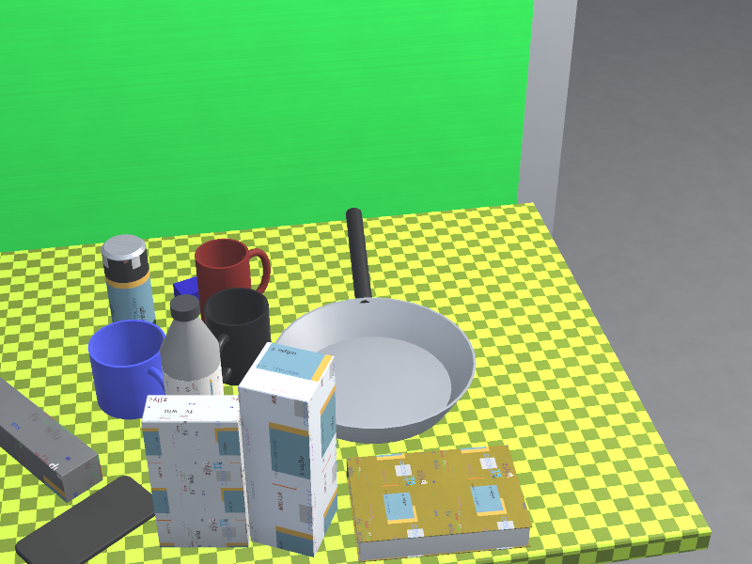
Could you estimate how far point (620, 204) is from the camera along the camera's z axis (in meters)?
3.10

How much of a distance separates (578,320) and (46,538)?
0.70m

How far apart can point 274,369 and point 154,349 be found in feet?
1.10

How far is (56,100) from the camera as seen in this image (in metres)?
1.65

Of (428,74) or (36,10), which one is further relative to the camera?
(428,74)

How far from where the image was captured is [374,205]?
72.34 inches

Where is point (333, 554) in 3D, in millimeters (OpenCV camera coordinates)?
(-43, 276, 1204)

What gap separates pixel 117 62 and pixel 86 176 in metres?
0.19

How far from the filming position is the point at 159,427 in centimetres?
111.3

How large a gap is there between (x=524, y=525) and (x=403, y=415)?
0.747ft

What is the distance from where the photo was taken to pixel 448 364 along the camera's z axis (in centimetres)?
143.3

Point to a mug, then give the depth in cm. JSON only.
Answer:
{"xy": [238, 336], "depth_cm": 137.2}

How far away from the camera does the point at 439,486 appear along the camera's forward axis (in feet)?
4.07

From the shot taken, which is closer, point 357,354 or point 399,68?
point 357,354

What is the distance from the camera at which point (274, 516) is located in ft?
3.88

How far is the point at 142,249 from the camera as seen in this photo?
141.5cm

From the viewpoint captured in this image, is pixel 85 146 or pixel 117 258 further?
pixel 85 146

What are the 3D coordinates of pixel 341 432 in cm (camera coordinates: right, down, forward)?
(-3.8, 16.7, 131.8)
